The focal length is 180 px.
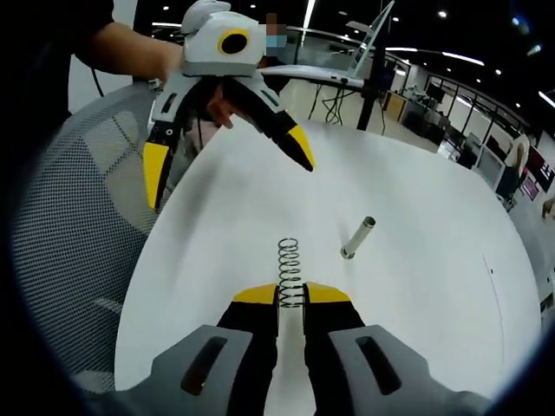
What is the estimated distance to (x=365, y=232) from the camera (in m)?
0.166

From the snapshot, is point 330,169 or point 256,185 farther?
point 330,169

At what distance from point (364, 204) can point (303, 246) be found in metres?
0.127

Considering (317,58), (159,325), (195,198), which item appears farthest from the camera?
(317,58)

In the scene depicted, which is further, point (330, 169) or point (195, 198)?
point (330, 169)

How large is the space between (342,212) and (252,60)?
214 mm

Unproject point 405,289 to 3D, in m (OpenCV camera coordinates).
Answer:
(0.142, 0.101, 0.165)

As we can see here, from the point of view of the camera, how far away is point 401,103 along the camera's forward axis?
351.4cm

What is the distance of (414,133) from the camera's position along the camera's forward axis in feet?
11.577

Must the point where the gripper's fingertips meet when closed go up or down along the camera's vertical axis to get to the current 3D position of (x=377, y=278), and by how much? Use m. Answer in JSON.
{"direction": "down", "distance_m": 0.022}

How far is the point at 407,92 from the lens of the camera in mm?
3654

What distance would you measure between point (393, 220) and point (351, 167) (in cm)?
13.5

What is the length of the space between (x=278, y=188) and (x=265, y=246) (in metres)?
0.099

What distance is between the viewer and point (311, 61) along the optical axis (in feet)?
13.280

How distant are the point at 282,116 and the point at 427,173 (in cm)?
45.7

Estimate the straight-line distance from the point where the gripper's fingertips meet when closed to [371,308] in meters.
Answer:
0.098

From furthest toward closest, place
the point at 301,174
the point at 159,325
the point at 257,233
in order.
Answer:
the point at 301,174, the point at 257,233, the point at 159,325

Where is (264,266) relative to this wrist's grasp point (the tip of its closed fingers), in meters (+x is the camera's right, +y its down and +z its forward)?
(-0.025, 0.000, 0.050)

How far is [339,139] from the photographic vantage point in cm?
43.0

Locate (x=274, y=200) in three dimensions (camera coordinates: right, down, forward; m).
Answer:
(-0.014, -0.005, 0.244)

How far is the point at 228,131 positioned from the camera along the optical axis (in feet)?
1.280

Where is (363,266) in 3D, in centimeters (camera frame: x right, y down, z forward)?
(8.9, 7.0, 18.6)

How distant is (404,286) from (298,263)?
0.133 m

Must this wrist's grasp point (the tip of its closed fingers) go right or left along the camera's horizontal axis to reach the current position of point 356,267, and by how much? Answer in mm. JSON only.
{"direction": "right", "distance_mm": 76}

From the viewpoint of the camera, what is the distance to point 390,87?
4023 millimetres

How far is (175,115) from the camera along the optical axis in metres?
0.116
